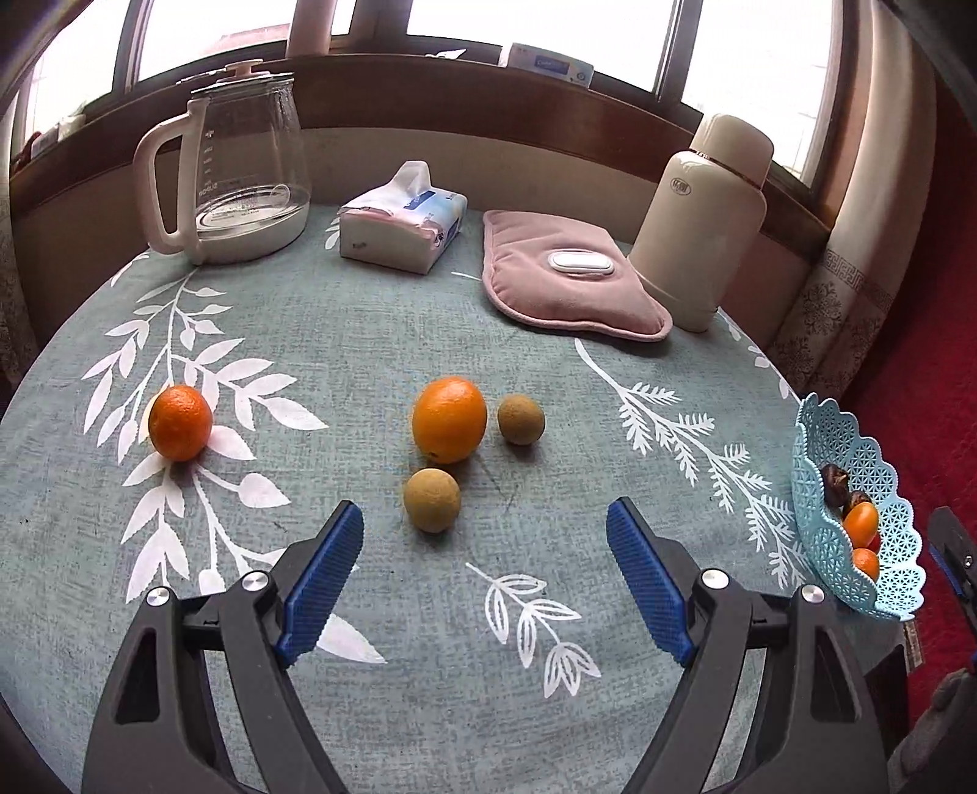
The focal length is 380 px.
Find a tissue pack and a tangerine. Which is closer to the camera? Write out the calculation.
Tissue pack: at (402, 224), depth ≈ 29.1 cm
Tangerine: at (449, 417), depth ≈ 17.4 cm
Depths: 17.4 < 29.1
Closer to the camera: tangerine
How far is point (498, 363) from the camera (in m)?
0.249
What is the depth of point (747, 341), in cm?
38.1
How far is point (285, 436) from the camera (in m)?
0.179
